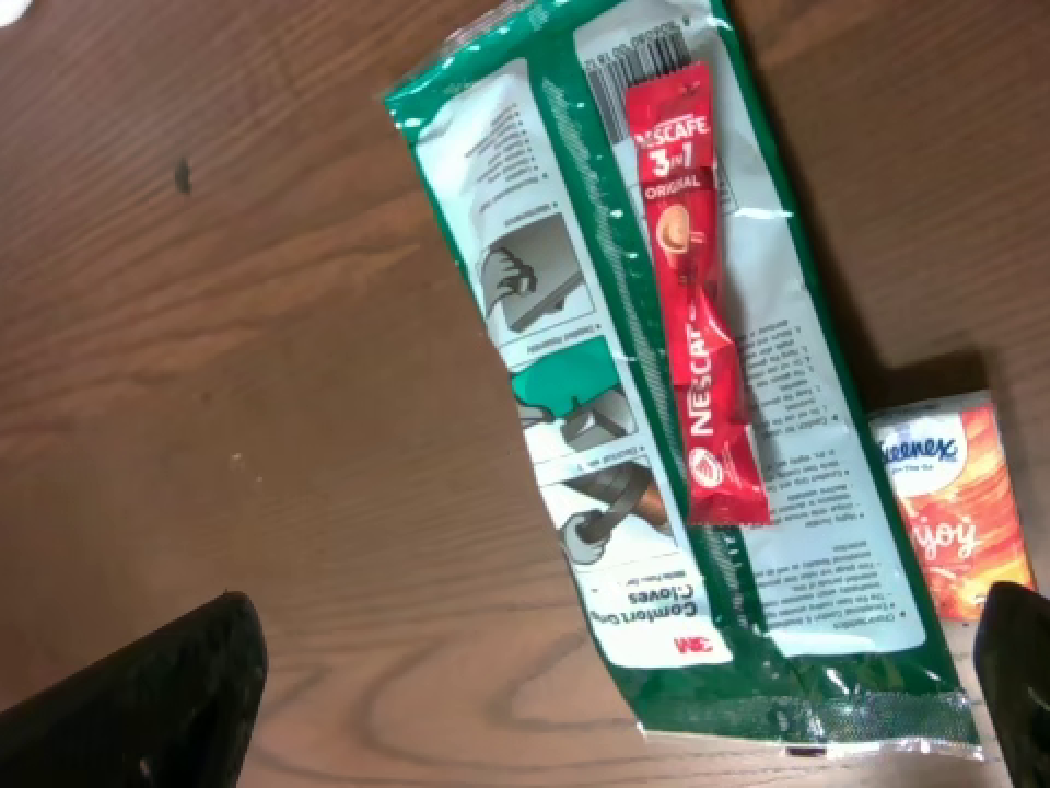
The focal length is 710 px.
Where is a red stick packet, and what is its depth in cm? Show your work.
Position in the image: (668, 101)
Edge pixels: (667, 77), (727, 524)
Size in the image = sqrt((727 - 667)^2 + (524 - 77)^2) = 451 px
Real size ≈ 15.2 cm
Depth = focal length * real size / size in the image = 710 * 15.2 / 451 = 23.9 cm
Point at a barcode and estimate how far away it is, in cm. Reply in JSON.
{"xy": [652, 55], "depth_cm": 24.1}
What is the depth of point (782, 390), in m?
0.24
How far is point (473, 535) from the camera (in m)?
0.34
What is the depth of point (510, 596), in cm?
34.0
